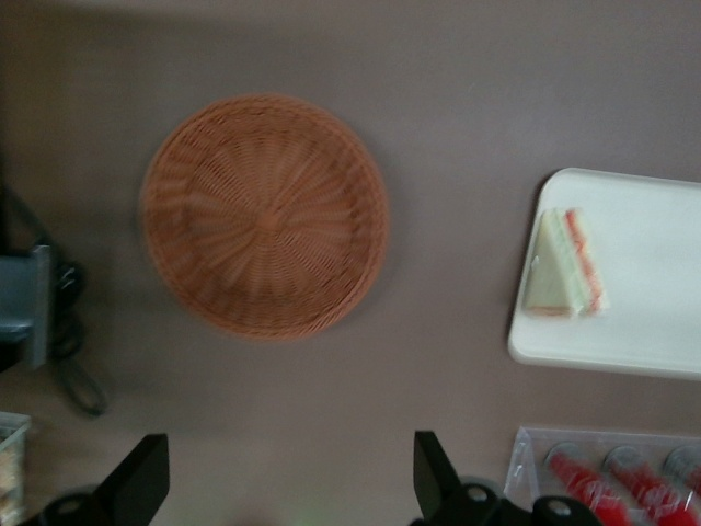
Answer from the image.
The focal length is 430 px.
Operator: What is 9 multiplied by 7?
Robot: 9 multiplied by 7 is 63.
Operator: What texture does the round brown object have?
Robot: It has a woven texture with strands spreading out from the centre.
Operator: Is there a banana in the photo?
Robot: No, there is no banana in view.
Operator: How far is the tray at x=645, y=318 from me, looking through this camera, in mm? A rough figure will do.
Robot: ~600 mm
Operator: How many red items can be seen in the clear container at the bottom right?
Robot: Three
